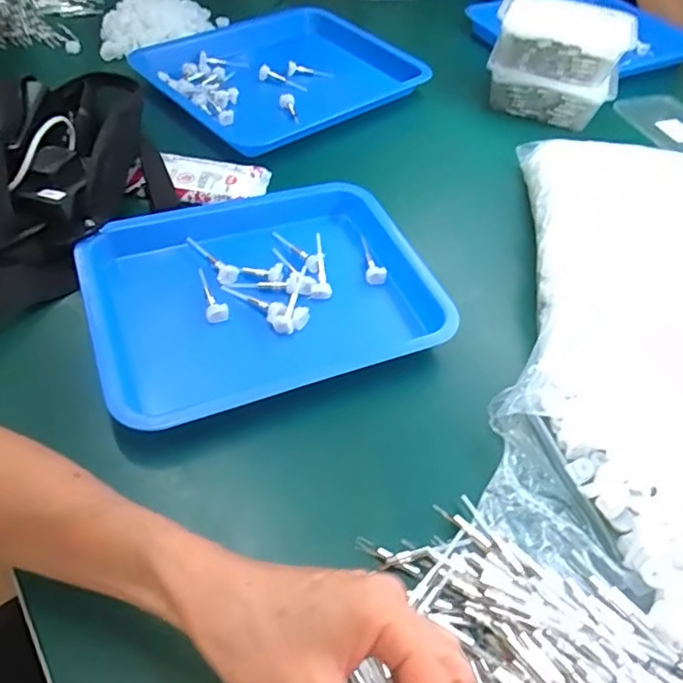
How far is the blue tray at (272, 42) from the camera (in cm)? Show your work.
Opposite edges: (127, 56), (431, 77)
Physical size ≈ 40.3 cm
Size in the image = √((431 - 127)² + (77 - 56)²) = 305 px
Focal length ≈ 570 px
Depth = focal length × physical size / size in the image = 570 × 40.3 / 305 = 75.3 cm
